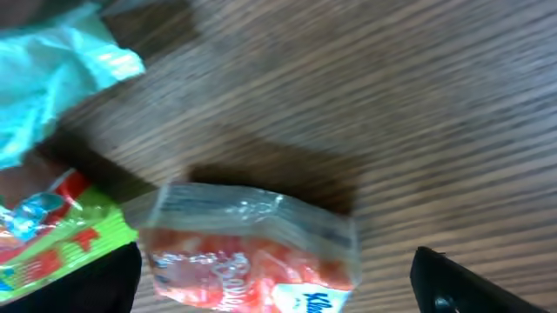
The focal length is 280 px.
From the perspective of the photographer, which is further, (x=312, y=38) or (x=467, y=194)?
(x=467, y=194)

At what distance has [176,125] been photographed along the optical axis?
9.9cm

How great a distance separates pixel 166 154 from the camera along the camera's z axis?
107 mm

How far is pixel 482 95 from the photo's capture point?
0.081m

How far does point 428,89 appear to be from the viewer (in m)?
0.082

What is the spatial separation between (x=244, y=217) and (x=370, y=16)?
70 mm

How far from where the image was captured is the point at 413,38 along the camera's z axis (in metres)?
0.075

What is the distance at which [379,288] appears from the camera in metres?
0.138

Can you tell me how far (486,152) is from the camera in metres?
0.091

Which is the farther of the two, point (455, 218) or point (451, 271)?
point (455, 218)

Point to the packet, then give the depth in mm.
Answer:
[251,251], 88 mm

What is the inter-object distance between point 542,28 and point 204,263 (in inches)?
4.46

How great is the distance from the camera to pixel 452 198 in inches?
4.05

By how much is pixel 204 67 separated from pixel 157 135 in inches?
1.29

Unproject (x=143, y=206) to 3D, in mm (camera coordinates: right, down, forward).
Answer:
(-55, 21, 116)

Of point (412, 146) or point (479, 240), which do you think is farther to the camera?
point (479, 240)

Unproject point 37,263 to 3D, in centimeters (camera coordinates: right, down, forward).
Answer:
(-10.8, 4.9, 12.7)

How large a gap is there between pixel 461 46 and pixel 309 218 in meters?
0.068
